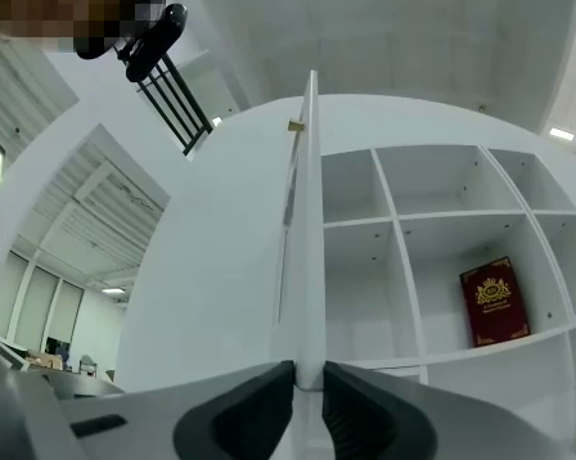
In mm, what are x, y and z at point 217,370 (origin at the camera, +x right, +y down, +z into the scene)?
(-271, 500, 579)

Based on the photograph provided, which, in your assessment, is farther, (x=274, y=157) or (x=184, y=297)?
(x=274, y=157)

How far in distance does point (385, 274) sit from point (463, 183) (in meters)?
0.531

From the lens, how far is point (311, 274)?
0.403 ft

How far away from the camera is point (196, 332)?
70.8 centimetres

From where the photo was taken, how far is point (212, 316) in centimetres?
72.5

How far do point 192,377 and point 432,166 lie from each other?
1.228 metres

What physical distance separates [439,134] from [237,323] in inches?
60.28

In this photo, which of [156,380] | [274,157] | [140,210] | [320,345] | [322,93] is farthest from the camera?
[322,93]

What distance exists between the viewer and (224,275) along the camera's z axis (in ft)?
2.726

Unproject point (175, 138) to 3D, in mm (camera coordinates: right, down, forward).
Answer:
(-1186, -998, 1904)

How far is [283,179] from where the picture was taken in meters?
1.108

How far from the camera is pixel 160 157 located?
1471 mm

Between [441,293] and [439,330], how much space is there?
12.2cm

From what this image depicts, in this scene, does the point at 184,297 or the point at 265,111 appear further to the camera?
the point at 265,111

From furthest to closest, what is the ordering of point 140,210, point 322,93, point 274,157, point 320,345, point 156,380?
point 322,93 > point 140,210 > point 274,157 > point 156,380 > point 320,345

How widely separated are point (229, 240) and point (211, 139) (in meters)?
1.623

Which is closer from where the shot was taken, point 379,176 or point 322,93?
point 379,176

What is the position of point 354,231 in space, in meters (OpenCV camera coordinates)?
(0.168, 0.002, 0.480)

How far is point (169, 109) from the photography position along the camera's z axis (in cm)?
189.4

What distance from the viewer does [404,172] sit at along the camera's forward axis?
0.662 meters

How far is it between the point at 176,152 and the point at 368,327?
197.9cm

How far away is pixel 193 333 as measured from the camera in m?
0.707
